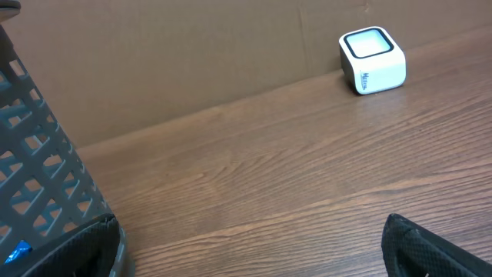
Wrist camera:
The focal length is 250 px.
Compared with the fingertips, the grey basket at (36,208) sits off to the side by fifteen centimetres to the left.
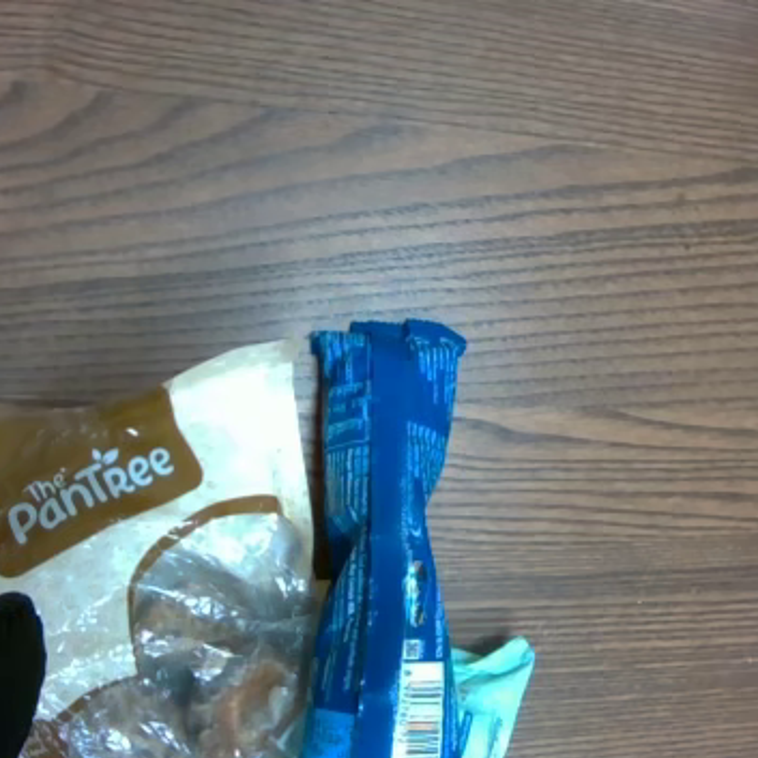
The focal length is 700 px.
Compared with the fingertips, the beige snack pouch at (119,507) sits off to the side by nine centimetres to the left.
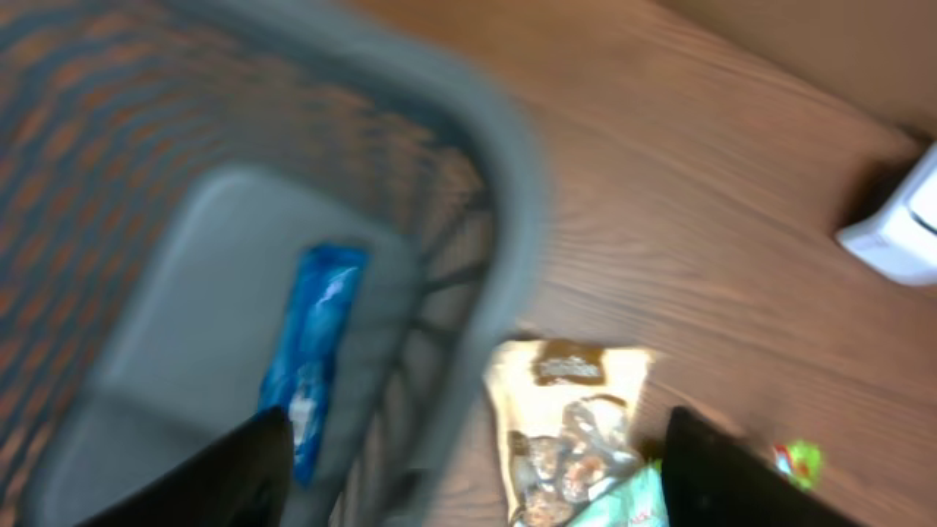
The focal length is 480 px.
Compared with the fingertips, the shiny blue foil packet sits off to the side by fourteen centimetres to the left.
